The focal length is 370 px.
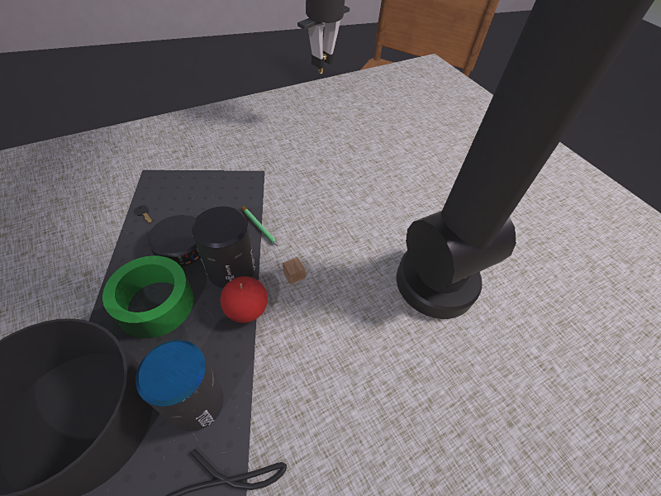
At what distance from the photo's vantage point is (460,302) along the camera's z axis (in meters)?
0.535

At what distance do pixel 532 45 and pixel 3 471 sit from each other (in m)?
0.663

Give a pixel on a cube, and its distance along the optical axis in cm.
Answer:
(293, 270), 56.0 cm

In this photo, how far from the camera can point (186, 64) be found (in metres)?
2.348

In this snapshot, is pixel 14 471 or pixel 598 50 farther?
pixel 14 471

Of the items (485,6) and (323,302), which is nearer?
(323,302)

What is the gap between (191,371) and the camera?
1.189 ft

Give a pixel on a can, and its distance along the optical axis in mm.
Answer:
[180,385], 354 mm

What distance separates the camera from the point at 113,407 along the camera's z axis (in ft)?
1.463

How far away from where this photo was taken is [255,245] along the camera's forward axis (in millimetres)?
614

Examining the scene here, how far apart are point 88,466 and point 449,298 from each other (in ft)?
1.535

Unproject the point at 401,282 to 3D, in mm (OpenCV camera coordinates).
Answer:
(109, 53, 564)

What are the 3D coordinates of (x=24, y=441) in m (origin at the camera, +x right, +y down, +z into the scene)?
(-0.349, 0.221, 0.418)

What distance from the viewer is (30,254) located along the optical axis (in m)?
0.575

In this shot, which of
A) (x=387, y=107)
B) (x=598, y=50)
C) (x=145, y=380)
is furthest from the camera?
(x=387, y=107)

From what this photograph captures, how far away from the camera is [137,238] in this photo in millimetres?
606

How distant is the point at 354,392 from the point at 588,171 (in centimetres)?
71.4

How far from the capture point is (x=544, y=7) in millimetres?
274

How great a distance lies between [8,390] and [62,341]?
74 millimetres
